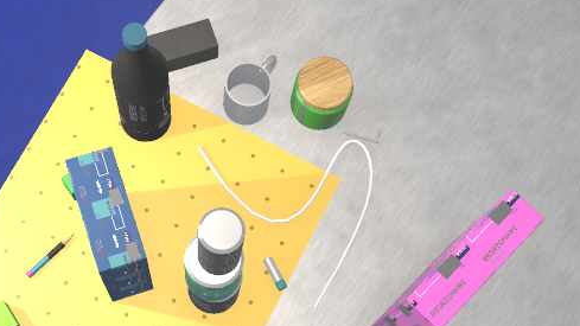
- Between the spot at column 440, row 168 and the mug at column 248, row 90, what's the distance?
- 0.3 meters.
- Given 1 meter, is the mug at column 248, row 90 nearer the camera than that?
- No.
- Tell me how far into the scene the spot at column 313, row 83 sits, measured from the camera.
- 1.5 meters.
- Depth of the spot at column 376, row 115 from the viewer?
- 1.5 meters.
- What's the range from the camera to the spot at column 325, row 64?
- 1.5 meters.
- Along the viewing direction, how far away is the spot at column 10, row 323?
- 1.4 meters.
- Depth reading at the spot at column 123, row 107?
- 1.4 meters.
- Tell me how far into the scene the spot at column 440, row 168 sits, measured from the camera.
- 1.5 meters.
